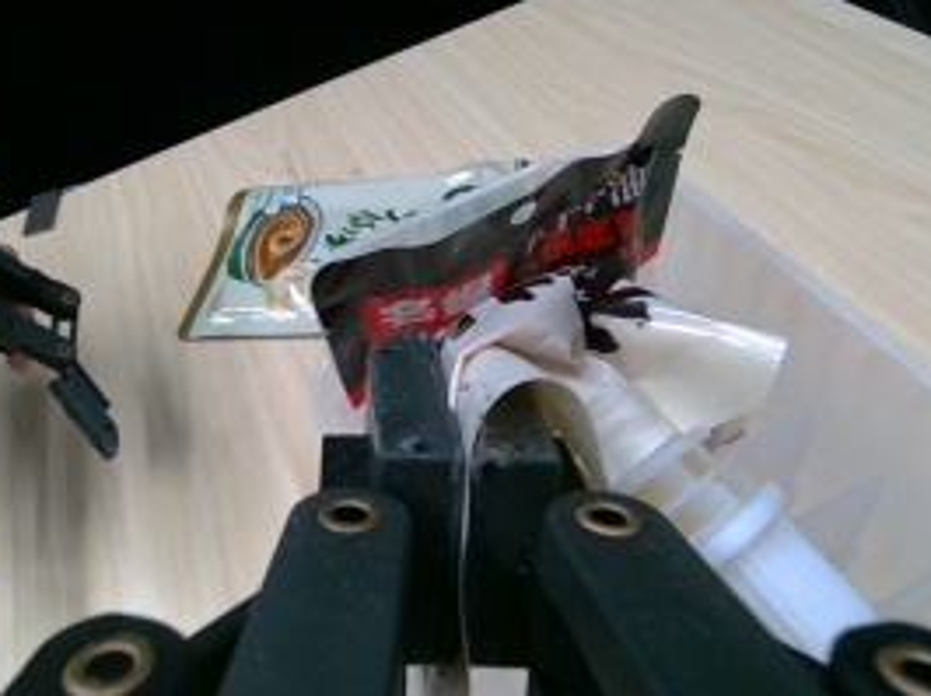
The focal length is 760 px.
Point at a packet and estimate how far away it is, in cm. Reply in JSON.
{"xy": [568, 215], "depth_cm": 21.0}
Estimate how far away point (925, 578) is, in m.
0.21
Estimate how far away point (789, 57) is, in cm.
44.2
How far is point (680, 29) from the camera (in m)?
0.49
